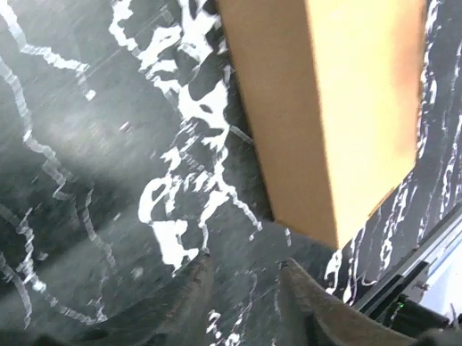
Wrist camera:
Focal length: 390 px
The box at (326, 53) lies ahead of the gripper tips, along the gripper axis, by 6.6 cm.
The left-right offset of the box at (326, 53) with respect to the end effector is 3.3 cm right.
